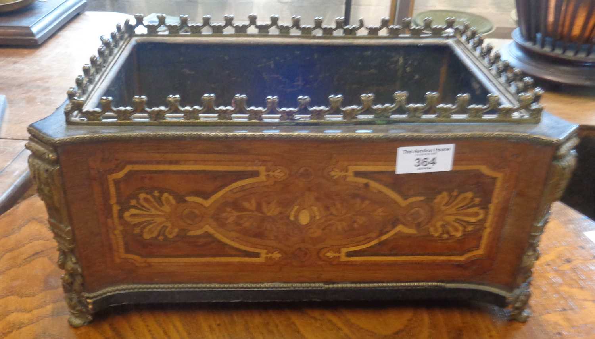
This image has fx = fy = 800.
distance the marquetry wooden planter at [298, 165] to the marquetry inlaid front panel at [300, 212]: 0.035 m.
the spot at pixel [530, 111] to the spot at pixel [334, 199] straight line: 0.135 m.
deeper object, the spot at pixel [89, 210] vs the spot at pixel [24, 260]: The spot at pixel [24, 260].
the marquetry wooden planter at [298, 165] observed depth: 0.498 m.
estimated depth of the marquetry inlaid front panel: 0.517 m.
the spot at pixel [334, 199] distance from lens: 0.512 m.
